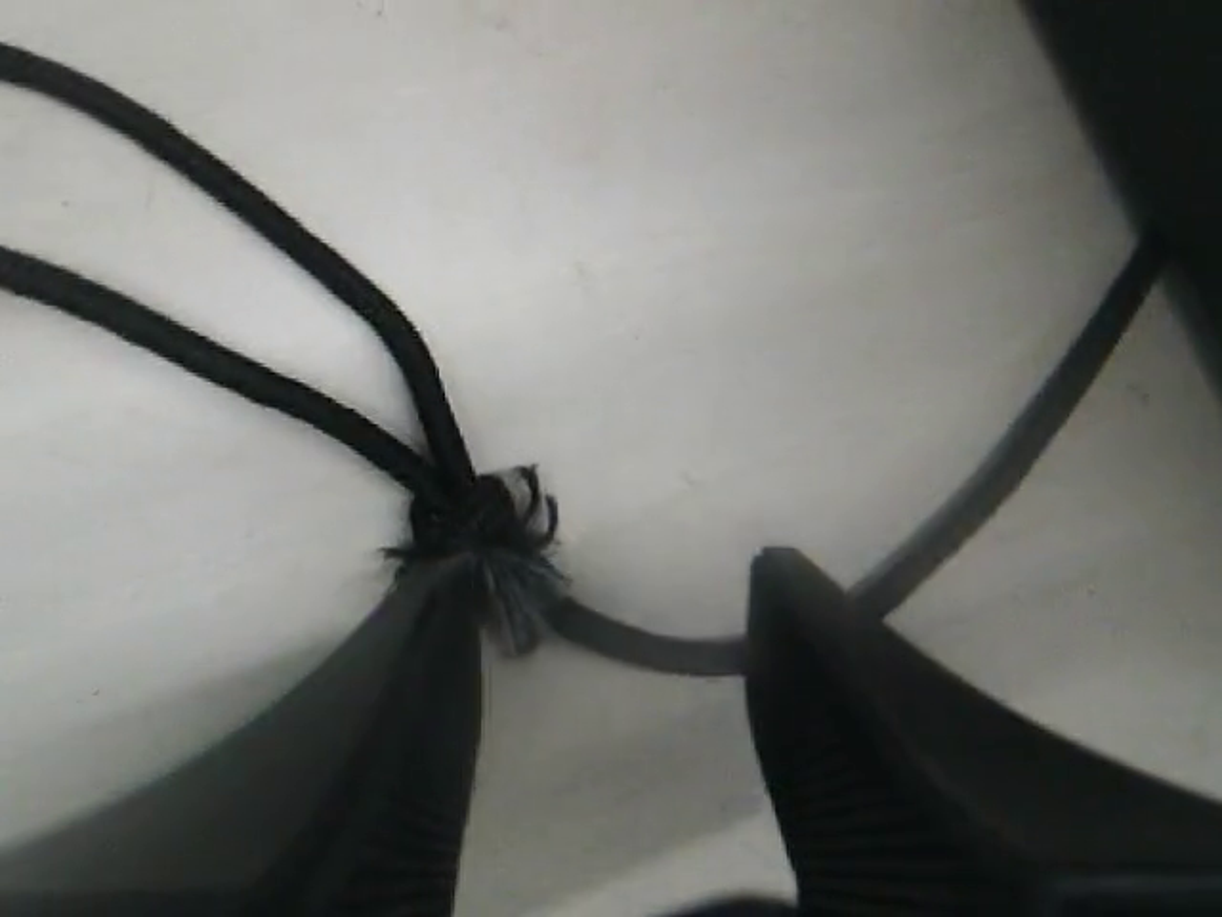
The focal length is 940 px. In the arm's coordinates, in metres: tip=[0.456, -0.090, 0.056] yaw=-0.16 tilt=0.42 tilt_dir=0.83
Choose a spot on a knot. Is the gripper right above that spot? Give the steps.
Knot: at (487, 526)
Where the gripper would land: (530, 570)
Gap right in the picture: about -0.009 m
Gap up in the picture: about 0.010 m
Picture right, in the arm's axes = (cos(yaw), sin(yaw)) = (cos(-0.16), sin(-0.16)) = (0.987, -0.159)
Picture up, in the arm's axes = (-sin(yaw), cos(yaw)) = (0.159, 0.987)
Move = gap right * picture right + gap up * picture up = -0.009 * (0.987, -0.159) + 0.010 * (0.159, 0.987) = (-0.007, 0.011) m
Goal = tip + move = (0.456, -0.090) + (-0.007, 0.011) = (0.449, -0.079) m
Distance to move = sqrt((-0.007)^2 + 0.011^2) = 0.013 m
Lined up (within 0.02 m)? 0.013 < 0.02, so yes
